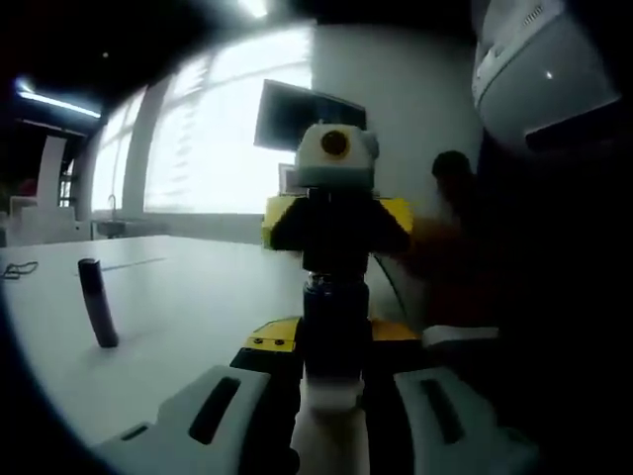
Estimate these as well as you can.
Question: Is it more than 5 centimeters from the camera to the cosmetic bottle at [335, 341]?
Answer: Yes

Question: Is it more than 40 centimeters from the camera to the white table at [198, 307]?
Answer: No

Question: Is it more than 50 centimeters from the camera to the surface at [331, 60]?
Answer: Yes

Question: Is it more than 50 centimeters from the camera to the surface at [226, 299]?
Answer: No

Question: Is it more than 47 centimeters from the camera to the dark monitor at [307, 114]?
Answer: Yes

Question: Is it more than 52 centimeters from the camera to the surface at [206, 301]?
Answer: No

